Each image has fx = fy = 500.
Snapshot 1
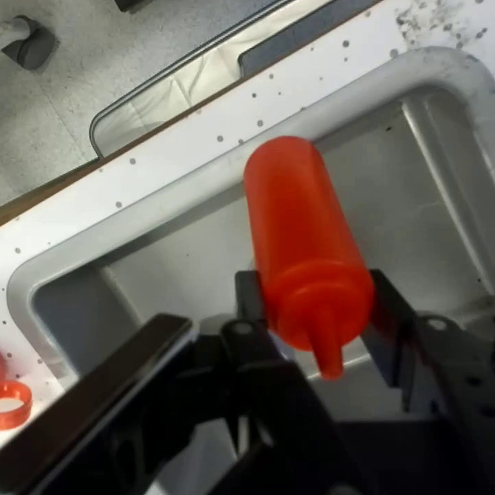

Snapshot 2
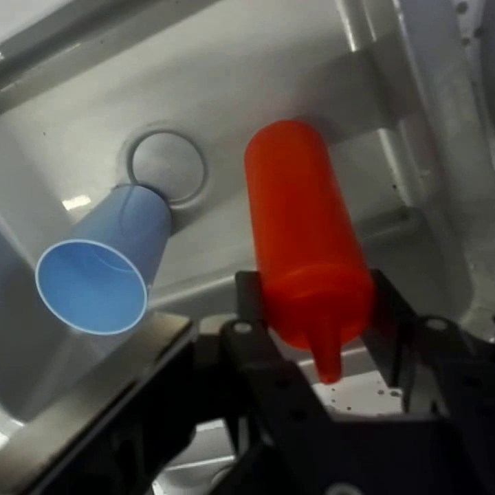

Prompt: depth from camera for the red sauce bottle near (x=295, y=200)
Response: 172 millimeters from the camera.

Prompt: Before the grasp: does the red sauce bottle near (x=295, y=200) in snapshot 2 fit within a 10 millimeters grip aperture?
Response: no

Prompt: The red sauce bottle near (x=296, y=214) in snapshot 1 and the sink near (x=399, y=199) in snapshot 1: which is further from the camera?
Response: Farther: the sink

